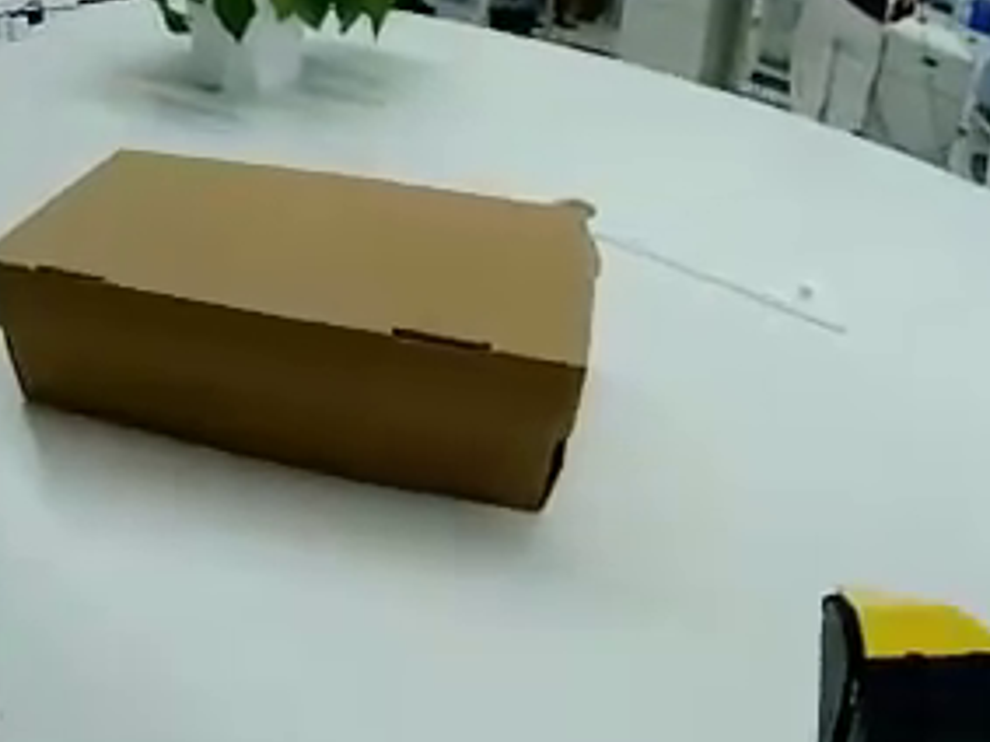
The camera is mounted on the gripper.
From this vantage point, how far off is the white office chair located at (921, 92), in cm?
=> 231.1
